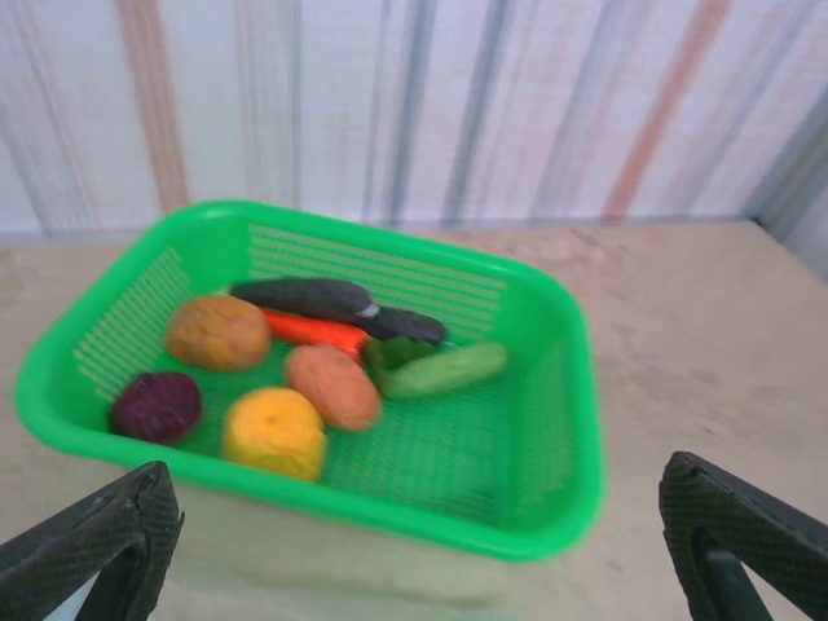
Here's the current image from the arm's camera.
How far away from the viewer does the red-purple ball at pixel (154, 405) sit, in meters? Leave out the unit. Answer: 0.354
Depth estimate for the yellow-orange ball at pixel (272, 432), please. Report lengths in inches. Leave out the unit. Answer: 13.1
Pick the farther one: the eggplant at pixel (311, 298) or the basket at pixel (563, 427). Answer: eggplant
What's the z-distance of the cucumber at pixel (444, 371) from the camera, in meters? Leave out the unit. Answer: 0.438
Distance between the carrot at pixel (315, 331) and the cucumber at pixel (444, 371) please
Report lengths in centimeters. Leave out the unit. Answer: 11.9
